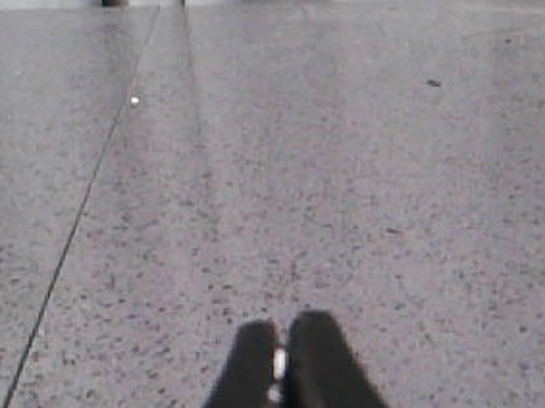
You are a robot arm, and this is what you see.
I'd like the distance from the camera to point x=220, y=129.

around 460 millimetres

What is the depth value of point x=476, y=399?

around 271 millimetres

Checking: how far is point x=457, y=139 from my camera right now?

around 442 millimetres

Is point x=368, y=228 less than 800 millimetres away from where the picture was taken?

yes

